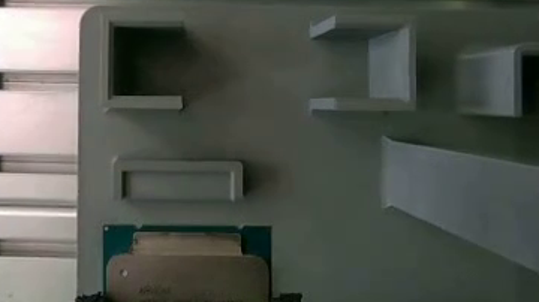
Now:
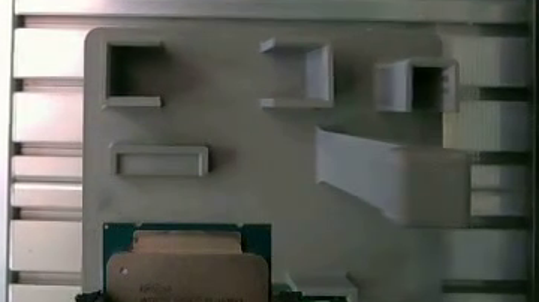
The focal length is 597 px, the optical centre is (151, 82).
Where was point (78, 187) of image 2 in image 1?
[72, 213]
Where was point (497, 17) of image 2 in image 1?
out of view
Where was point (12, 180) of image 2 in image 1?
out of view
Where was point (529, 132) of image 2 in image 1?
out of view
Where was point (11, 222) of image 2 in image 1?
out of view
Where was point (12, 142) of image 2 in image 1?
out of view
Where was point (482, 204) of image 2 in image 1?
out of view
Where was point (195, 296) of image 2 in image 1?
moved
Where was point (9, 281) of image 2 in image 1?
out of view
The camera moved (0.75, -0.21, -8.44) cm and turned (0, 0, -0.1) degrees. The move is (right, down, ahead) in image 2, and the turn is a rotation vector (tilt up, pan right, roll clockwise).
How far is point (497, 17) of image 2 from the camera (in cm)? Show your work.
Match in image 1: out of view, so can't triangulate
Depth ≈ 36.5 cm
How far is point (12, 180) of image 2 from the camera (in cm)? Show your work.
Match in image 1: out of view, so can't triangulate
Depth ≈ 37.1 cm
